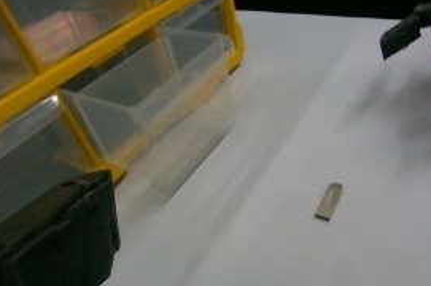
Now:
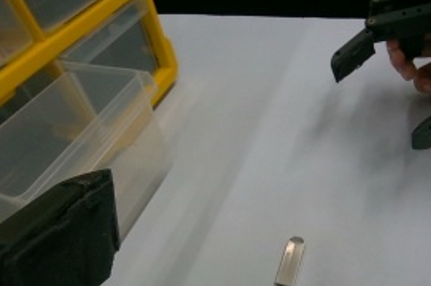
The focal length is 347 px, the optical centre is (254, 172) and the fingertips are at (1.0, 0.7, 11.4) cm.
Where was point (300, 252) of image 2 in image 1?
[339, 194]
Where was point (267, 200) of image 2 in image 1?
[314, 155]
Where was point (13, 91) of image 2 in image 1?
[116, 50]
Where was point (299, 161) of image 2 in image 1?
[345, 127]
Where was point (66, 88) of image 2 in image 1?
[158, 49]
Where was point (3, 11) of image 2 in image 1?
out of view
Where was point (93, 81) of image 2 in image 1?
[181, 45]
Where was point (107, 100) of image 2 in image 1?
[189, 59]
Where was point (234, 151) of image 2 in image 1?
[288, 118]
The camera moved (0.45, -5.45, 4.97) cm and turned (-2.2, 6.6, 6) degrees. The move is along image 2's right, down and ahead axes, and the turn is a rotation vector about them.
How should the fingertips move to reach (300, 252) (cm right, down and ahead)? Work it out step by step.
Match in image 1: (339, 194)
Lens distortion: small
Corrected for the turn = (339, 194) rotated by (2.2, -6.6, -6) degrees = (299, 174)
Disparity in y = 174 − 252 = -78 px
Pixels from centre = 174 − 172 = 2 px
Depth = (focal length × move down − pixels from centre × move ahead) / disparity = (347 × (-5.45) − 2 × 4.97) / (-78) = (-1891.15 − 9.94) / (-78) = -1901.09 / (-78) = 24.4 cm
Right of the camera = (x − centre x) × depth / focal length = (300 − 254) × 24.4 / 347 = 3.2 cm
Down from the camera = (y − centre y) × depth / focal length = (252 − 172) × 24.4 / 347 = 5.6 cm
Offset = (right, down, depth) − fingertips = (3.2, 5.6, 24.4) − (1.0, 0.7, 11.4) = (2.2, 4.9, 13.0) cm
Between the fingers? no
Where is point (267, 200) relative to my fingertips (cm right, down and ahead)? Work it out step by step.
Match in image 1: (314, 155)
Lens distortion: small
Corrected for the turn = (314, 155) rotated by (2.2, -6.6, -6) degrees = (271, 138)
Disparity in y = 138 − 200 = -62 px
Pixels from centre = 138 − 172 = -34 px
Depth = (focal length × move down − pixels from centre × move ahead) / disparity = (347 × (-5.45) − (-34) × 4.97) / (-62) = (-1891.15 − (-168.98)) / (-62) = -1722.17 / (-62) = 27.8 cm
Right of the camera = (x − centre x) × depth / focal length = (267 − 254) × 27.8 / 347 = 1.0 cm
Down from the camera = (y − centre y) × depth / focal length = (200 − 172) × 27.8 / 347 = 2.2 cm
Offset = (right, down, depth) − fingertips = (1.0, 2.2, 27.8) − (1.0, 0.7, 11.4) = (0.0, 1.5, 16.4) cm
Between the fingers? no
